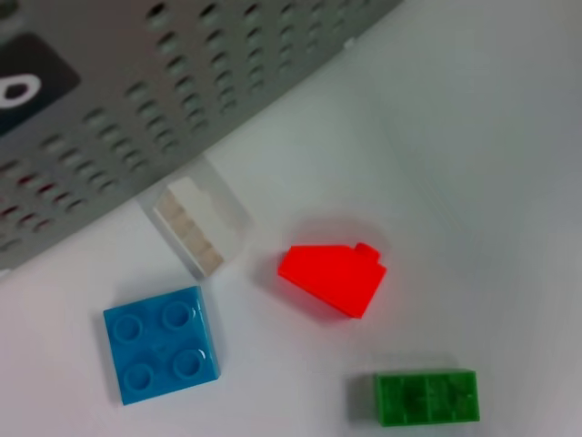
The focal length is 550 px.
[request] Grasp planning: width of the red block located at (x=342, y=275), in cm?
[reply] 1.9 cm.
[request] check: width of the blue square four-stud brick located at (x=160, y=340) < 1.3 cm? Answer yes or no.
[reply] No.
[request] longest dimension the red block located at (x=342, y=275)
Use cm.
[reply] 2.8 cm.
